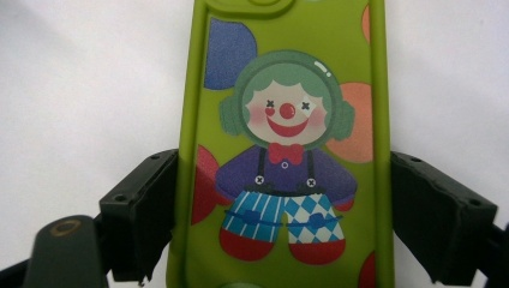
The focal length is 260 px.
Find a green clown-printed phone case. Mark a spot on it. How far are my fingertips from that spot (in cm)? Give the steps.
Where the fingertips would meet: pixel (274, 159), depth ≈ 11.2 cm
Green clown-printed phone case: pixel (288, 149), depth ≈ 8.2 cm
Ahead = object depth - fingertip depth = 8.2 - 11.2 = -3.0 cm
Right of the fingertips ≈ 0.2 cm
Down from the fingertips ≈ -0.5 cm
Straight-line distance = √(ahead² + right² + down²) = √((-3.0)² + 0.2² + (-0.5)²) = 3.0 cm
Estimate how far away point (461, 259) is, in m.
0.06
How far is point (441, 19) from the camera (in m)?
0.12
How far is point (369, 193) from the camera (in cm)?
7.9
